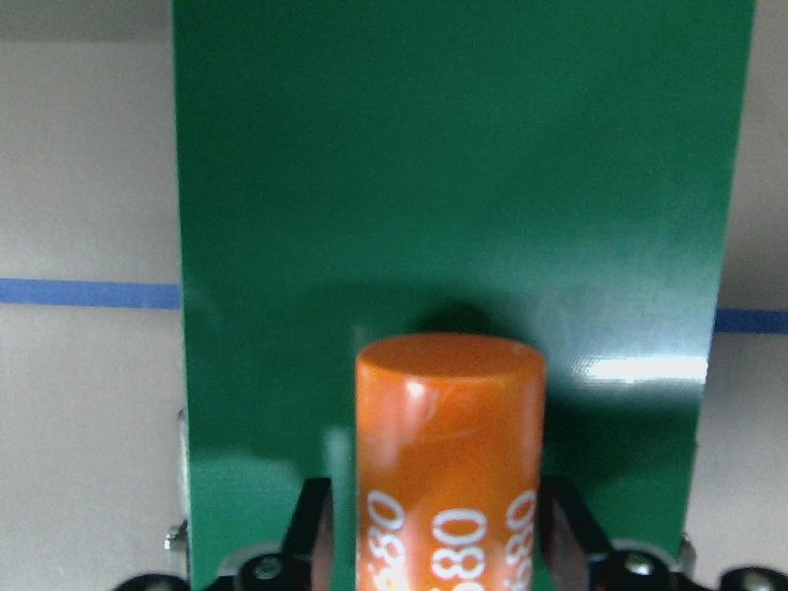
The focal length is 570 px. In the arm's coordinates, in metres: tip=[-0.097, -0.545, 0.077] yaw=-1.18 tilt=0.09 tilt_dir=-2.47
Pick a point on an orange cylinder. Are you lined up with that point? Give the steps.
Orange cylinder: pixel (450, 405)
Going straight down, the gripper lands at: (441, 502)
Error right in the image ≈ -0.001 m
Error up in the image ≈ 0.039 m
Image right, in the arm's axes = (cos(yaw), sin(yaw)) = (cos(-1.18), sin(-1.18)) = (0.381, -0.925)
Image up, in the arm's axes = (-sin(yaw), cos(yaw)) = (0.925, 0.381)
Move = error right × image right + error up × image up = -0.001 × (0.381, -0.925) + 0.039 × (0.925, 0.381) = (0.036, 0.016) m
New position = tip + move = (-0.097, -0.545) + (0.036, 0.016) = (-0.061, -0.529) m
Length of the move = √(0.036² + 0.016²) = 0.039 m
Lined up (within 0.02 m)? 0.039 ≥ 0.02, so no
